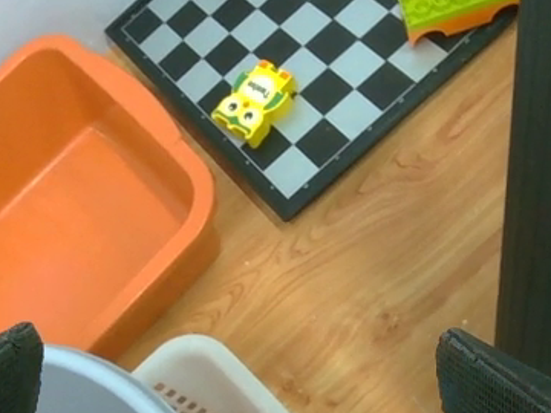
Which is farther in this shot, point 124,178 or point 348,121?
point 124,178

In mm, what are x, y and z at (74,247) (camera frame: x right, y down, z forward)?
(-193, 39, 620)

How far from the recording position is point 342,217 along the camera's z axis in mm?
555

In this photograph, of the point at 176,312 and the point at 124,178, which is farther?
the point at 124,178

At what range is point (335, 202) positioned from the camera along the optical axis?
563 mm

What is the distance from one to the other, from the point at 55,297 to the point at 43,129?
167mm

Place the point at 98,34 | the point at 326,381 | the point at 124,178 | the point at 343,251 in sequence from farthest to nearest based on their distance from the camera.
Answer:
the point at 98,34 > the point at 124,178 > the point at 343,251 > the point at 326,381

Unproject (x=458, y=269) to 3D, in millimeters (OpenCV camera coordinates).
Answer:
(138, 49, 508)

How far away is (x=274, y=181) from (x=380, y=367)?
0.583 feet

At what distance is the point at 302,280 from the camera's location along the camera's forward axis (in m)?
0.542

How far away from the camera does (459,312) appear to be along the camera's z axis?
49.4cm

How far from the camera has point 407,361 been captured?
1.611 feet

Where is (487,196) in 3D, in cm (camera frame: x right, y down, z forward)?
(16.4, -0.7, 52.5)

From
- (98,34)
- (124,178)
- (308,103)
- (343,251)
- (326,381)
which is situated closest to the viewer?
(326,381)

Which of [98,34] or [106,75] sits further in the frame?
[98,34]

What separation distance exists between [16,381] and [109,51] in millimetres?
631

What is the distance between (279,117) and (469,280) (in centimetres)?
21.4

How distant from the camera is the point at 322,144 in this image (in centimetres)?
56.6

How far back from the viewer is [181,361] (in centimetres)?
43.6

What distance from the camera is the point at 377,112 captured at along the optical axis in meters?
0.563

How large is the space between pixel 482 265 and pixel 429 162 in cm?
9.8

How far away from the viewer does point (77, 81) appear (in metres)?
0.615

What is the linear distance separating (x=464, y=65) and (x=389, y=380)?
267mm
